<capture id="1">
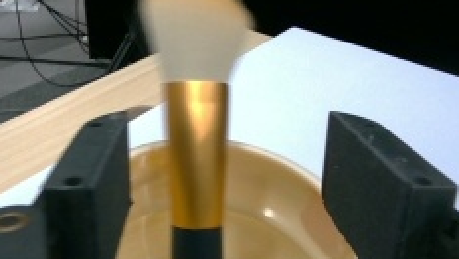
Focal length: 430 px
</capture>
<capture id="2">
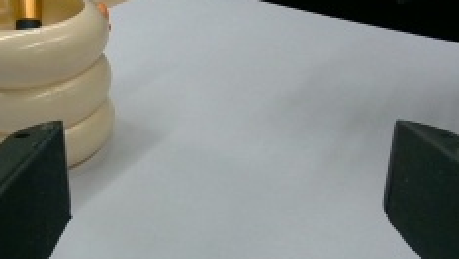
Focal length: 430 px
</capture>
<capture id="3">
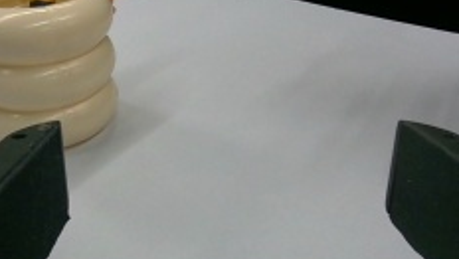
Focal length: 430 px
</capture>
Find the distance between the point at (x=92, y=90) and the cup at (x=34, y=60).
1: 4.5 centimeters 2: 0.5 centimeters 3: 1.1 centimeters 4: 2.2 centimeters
1
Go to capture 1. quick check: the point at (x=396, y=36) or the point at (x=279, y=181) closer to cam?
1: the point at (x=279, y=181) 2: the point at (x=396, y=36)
1
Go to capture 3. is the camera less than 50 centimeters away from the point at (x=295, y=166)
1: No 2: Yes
2
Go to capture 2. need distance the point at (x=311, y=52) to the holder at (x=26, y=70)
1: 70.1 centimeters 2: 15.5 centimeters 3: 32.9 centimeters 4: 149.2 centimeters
3
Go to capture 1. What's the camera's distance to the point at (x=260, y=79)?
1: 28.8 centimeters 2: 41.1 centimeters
2
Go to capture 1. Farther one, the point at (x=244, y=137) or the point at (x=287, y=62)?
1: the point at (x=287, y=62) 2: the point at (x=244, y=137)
1
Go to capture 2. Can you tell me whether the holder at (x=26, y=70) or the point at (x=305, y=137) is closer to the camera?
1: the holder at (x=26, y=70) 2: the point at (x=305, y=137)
1
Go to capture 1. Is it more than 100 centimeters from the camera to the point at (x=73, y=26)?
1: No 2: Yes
2
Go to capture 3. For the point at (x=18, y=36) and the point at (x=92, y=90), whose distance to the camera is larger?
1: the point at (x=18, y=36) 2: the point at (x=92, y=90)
2
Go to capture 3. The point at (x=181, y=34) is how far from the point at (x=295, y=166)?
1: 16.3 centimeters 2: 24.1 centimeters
2
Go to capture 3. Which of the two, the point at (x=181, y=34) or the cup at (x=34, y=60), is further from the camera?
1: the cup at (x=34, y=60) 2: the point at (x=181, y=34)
2
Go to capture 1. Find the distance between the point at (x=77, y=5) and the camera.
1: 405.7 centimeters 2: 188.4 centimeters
2
